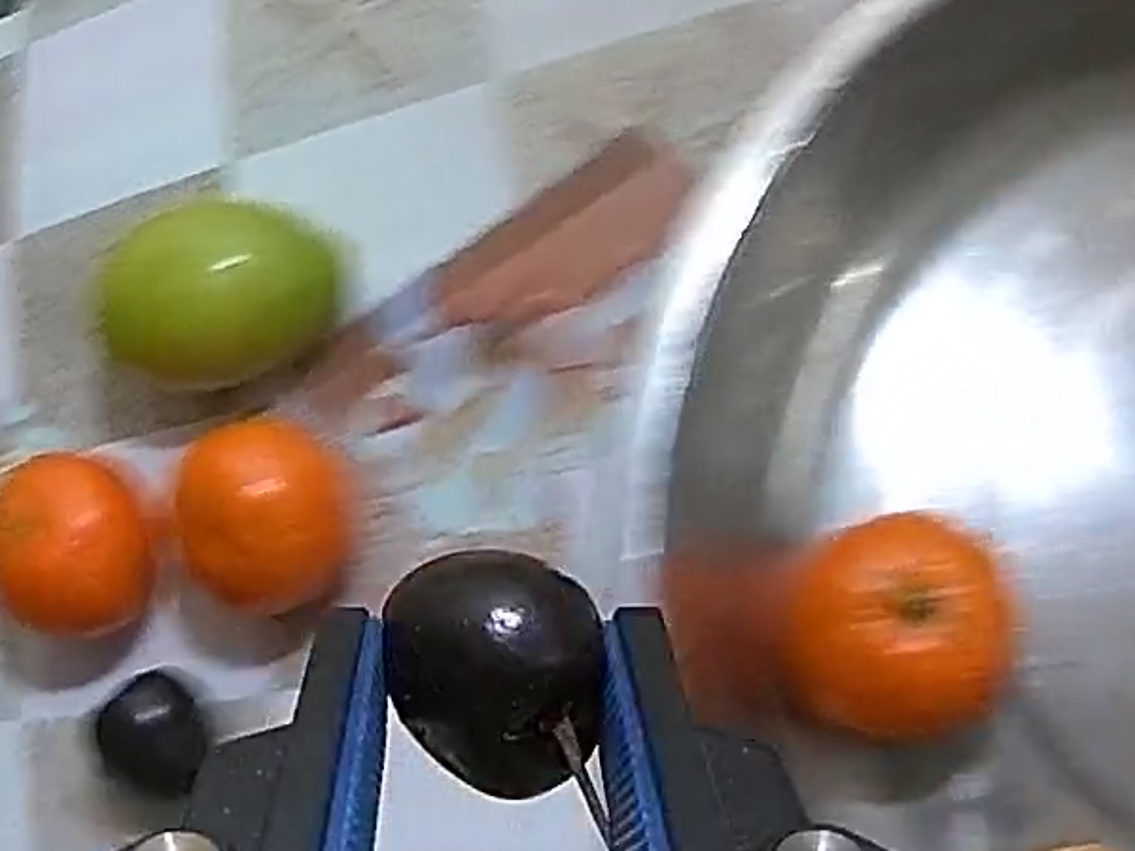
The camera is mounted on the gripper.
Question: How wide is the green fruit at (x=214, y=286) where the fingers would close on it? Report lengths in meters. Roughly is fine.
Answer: 0.05 meters

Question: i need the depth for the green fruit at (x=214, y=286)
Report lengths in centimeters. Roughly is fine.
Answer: 22 centimeters

